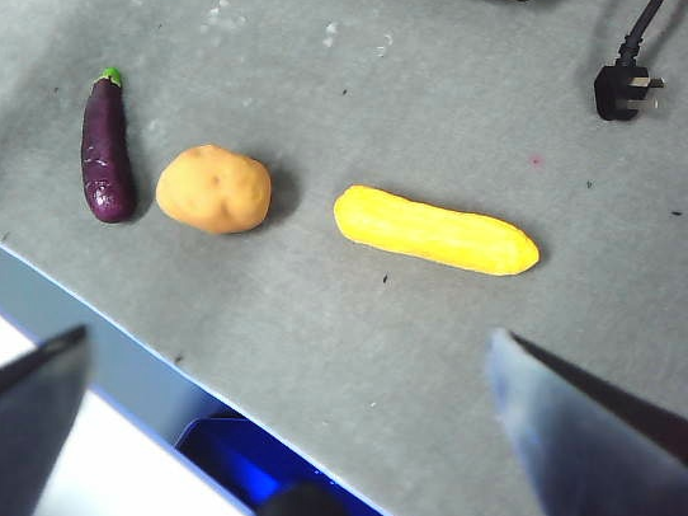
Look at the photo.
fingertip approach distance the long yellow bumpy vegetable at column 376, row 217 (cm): 24.0
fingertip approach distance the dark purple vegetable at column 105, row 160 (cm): 34.4
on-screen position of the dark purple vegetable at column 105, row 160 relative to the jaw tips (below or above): above
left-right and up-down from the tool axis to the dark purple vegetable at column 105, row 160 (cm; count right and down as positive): [-15.2, 4.6]
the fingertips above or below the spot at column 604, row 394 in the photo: above
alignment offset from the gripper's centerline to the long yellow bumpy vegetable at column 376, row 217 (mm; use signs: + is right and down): [57, 58]
